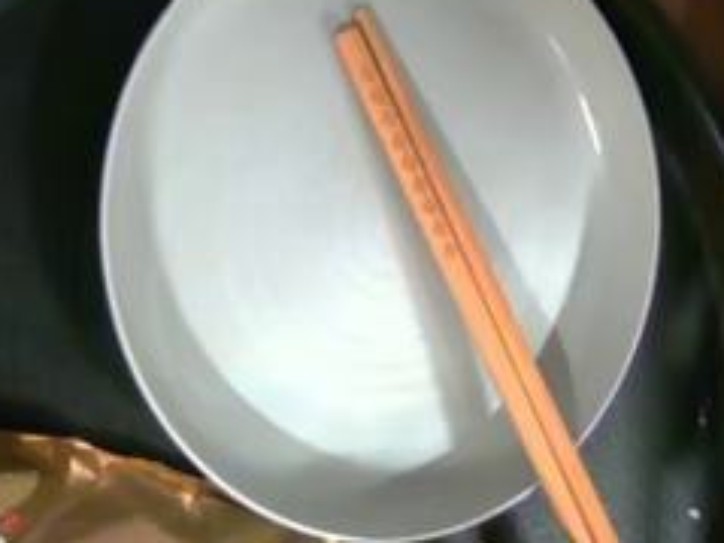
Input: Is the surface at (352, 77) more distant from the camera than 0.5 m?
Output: no
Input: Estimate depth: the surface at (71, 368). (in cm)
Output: Looks like 26.1 cm.
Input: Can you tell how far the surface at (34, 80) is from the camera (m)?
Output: It's roughly 0.254 m from the lens.
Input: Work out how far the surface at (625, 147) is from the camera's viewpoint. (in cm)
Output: It's roughly 32.9 cm from the lens.
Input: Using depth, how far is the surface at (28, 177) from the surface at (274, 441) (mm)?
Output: It comes to 98 mm.
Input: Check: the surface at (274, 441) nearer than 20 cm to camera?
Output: no
